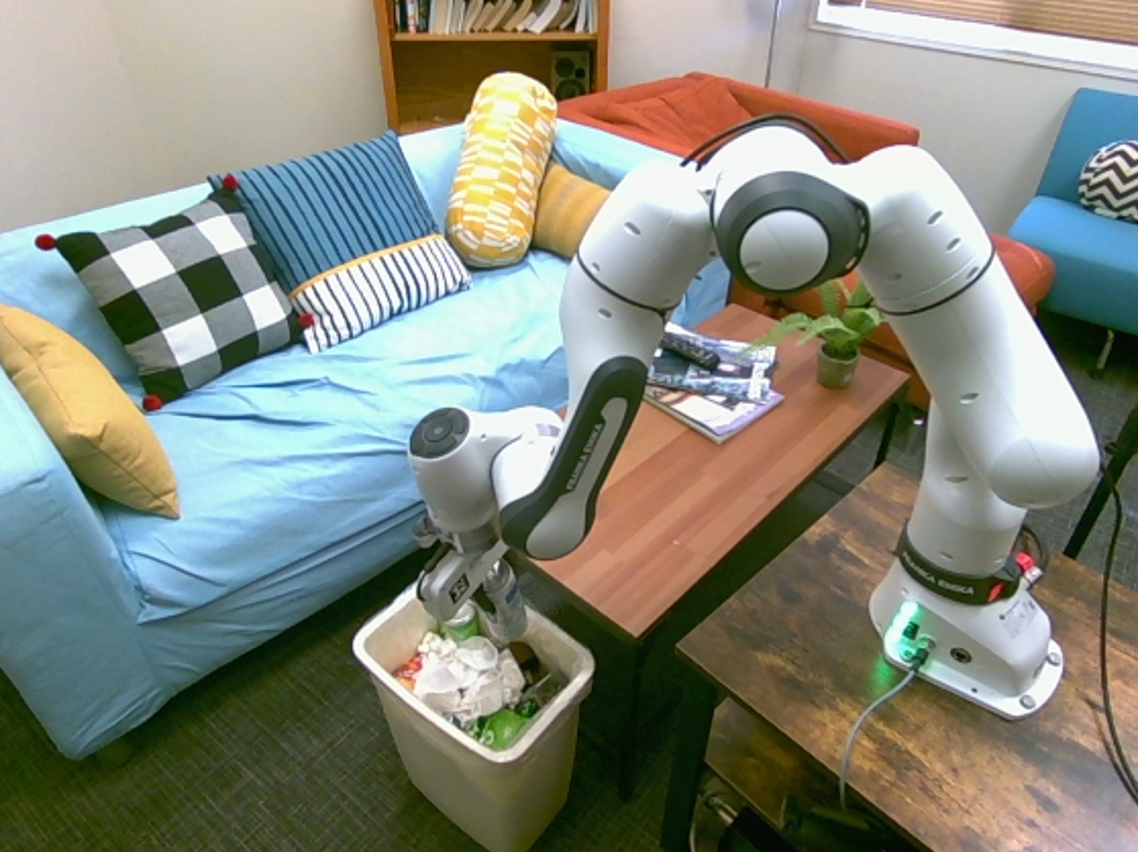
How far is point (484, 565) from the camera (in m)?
1.01
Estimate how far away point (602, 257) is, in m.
0.75
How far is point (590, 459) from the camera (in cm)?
80.7
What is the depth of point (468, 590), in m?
1.00
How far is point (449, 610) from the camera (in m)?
0.98
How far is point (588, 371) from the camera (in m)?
0.78
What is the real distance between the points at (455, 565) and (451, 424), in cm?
19.2
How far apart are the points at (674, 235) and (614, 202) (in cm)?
6.5
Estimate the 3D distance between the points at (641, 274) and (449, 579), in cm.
44.2
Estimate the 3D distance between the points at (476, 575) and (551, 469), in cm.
25.5
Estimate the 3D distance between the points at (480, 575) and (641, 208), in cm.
51.8
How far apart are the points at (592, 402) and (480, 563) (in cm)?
33.2
